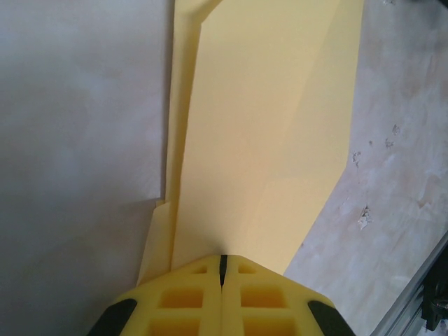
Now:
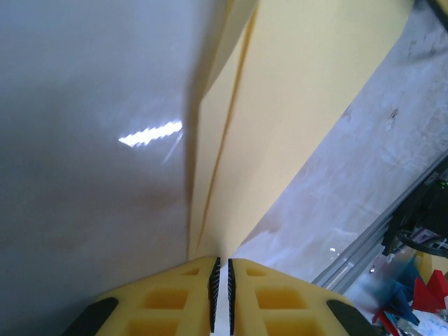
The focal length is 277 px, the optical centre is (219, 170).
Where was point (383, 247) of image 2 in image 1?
[425, 321]
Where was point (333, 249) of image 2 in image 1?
out of view
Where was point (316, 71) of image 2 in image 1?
[239, 233]
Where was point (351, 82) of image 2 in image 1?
[290, 219]
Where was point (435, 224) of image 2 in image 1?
out of view
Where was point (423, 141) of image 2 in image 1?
[426, 208]
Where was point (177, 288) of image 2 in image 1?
on the gripper
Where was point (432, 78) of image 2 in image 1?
[403, 161]
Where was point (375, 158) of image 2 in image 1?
[359, 254]
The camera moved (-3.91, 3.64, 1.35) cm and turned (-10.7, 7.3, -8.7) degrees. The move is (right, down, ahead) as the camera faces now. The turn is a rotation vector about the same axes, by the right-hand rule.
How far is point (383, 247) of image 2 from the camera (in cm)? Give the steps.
In image 1: (425, 321)
Lens distortion: small
Corrected for the turn = (425, 321) rotated by (10.7, -7.3, 8.7) degrees = (344, 273)
Parallax in x = 344 - 383 = -39 px
Pixels from centre = 344 - 219 = 125 px
Depth = (focal length · move right - pixels from centre · move ahead) / parallax = (277 · (-3.91) - 125 · 1.35) / (-39) = (-1083.07 - 168.75) / (-39) = -1251.82 / (-39) = 32.1 cm
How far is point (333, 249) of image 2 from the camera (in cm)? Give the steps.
In image 1: out of view, so can't triangulate
Depth ≈ 18.9 cm
